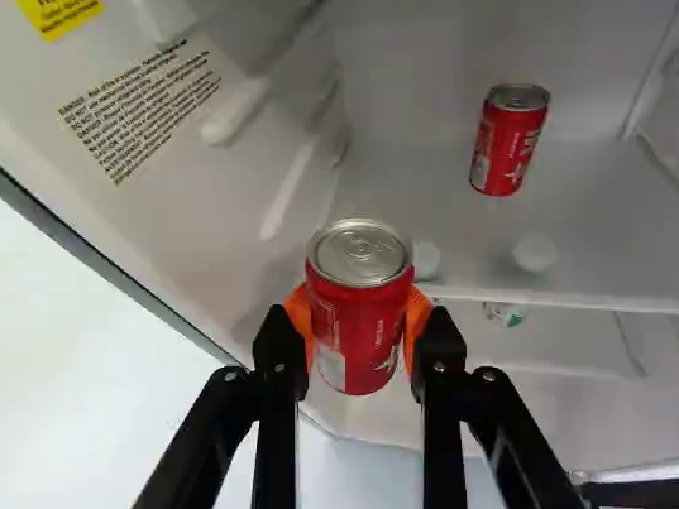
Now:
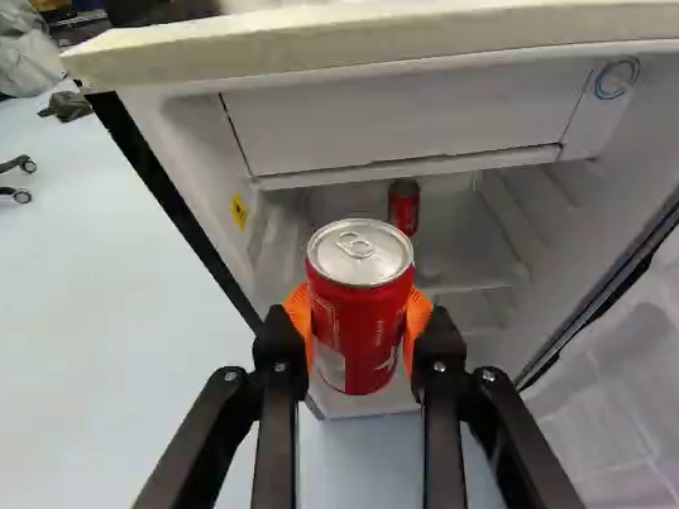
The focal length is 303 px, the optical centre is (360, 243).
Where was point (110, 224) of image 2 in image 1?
hidden
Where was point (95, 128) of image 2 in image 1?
hidden
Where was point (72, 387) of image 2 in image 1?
[70, 327]
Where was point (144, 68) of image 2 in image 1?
out of view
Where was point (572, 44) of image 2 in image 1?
out of view
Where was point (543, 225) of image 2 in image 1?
out of view
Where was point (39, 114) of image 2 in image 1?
hidden
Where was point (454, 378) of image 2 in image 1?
on the gripper
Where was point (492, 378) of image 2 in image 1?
on the gripper
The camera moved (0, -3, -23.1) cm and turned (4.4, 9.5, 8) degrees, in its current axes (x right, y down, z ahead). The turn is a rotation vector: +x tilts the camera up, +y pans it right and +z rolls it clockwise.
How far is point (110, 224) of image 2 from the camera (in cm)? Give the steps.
Match in image 1: hidden, so can't triangulate
Estimated depth: about 133.0 cm
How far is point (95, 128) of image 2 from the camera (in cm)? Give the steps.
Match in image 1: hidden, so can't triangulate
Estimated depth: about 206.0 cm
